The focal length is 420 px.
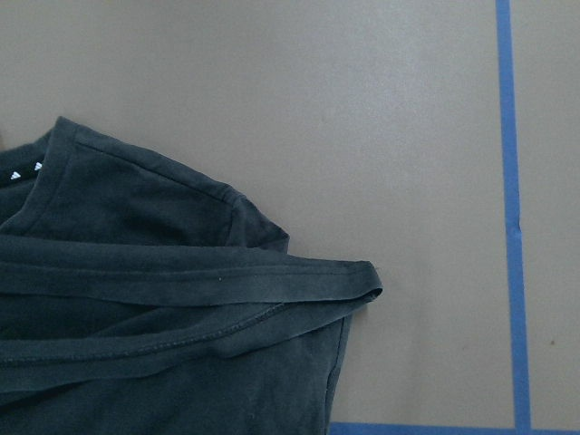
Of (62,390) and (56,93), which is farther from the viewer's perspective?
(56,93)

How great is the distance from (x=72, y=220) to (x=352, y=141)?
0.20m

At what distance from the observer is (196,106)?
0.984ft

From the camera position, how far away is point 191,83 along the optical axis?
30.2 cm

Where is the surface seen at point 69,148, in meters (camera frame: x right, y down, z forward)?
(-0.154, -0.047, 0.290)

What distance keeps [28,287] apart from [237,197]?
144 mm

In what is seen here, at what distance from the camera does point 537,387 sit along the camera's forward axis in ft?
0.86

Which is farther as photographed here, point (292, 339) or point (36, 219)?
point (36, 219)

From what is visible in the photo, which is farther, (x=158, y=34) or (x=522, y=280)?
(x=158, y=34)

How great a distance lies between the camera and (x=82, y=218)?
285 millimetres

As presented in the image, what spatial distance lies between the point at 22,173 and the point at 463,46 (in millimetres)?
328

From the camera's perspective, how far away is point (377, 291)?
266mm

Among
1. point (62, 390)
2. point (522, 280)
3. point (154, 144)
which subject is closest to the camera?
point (62, 390)

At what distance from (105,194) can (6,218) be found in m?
0.07

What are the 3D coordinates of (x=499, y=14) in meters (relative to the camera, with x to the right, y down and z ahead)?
(0.152, -0.147, 0.305)

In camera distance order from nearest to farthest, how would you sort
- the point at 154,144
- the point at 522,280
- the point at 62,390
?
the point at 62,390 → the point at 522,280 → the point at 154,144

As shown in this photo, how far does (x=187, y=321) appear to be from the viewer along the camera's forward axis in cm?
25.7

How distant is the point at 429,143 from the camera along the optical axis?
29.1cm

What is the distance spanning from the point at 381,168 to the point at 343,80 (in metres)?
0.07

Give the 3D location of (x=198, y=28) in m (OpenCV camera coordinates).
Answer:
(-0.068, -0.138, 0.309)

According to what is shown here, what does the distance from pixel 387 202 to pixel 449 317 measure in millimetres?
85

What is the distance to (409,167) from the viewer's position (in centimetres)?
28.9

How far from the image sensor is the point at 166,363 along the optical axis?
24.7 centimetres
